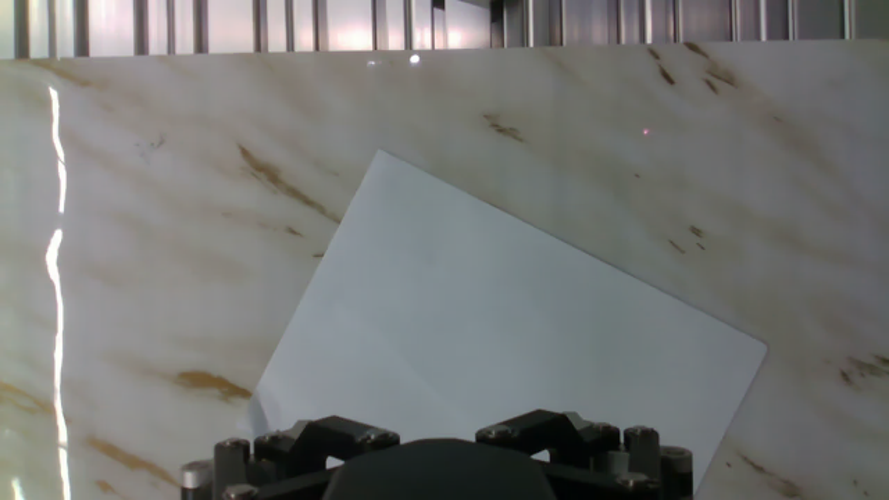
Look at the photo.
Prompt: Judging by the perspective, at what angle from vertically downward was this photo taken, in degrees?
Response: Roughly 1 degree

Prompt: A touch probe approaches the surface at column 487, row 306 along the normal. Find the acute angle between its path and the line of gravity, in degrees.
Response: Roughly 0 degrees

